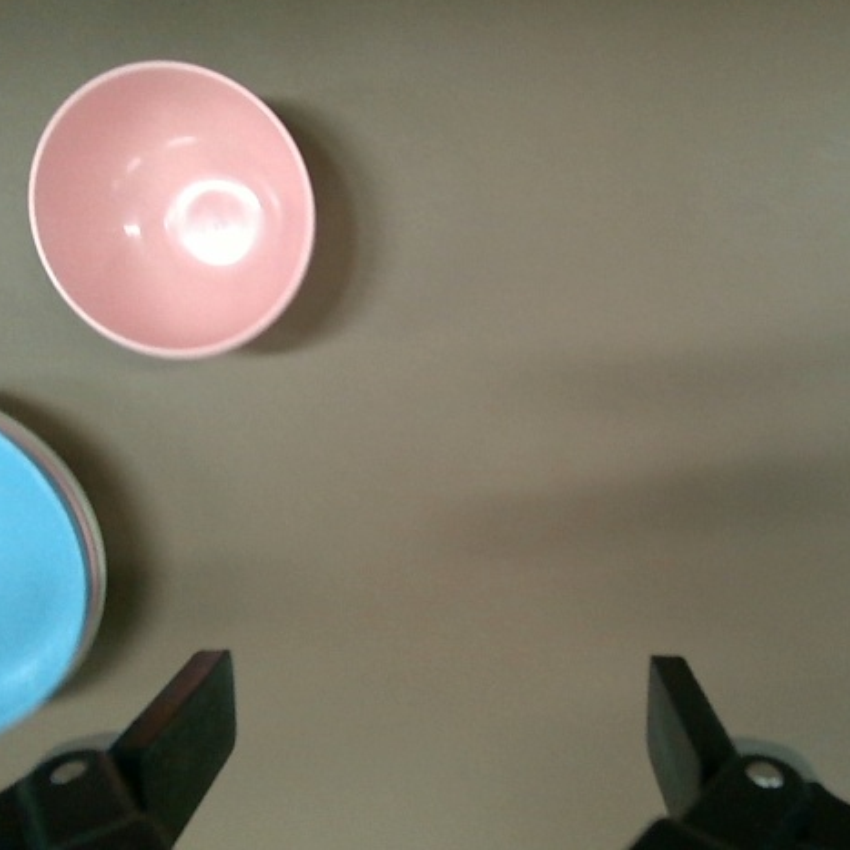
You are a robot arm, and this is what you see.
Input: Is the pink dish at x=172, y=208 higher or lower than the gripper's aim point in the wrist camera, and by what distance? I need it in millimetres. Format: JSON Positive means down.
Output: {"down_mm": -145}
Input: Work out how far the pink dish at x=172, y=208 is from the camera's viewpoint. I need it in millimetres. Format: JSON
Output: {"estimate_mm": 372}
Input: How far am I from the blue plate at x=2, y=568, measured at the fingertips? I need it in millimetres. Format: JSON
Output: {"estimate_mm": 357}
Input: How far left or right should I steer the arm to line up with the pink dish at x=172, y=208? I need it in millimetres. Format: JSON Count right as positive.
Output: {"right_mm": -158}
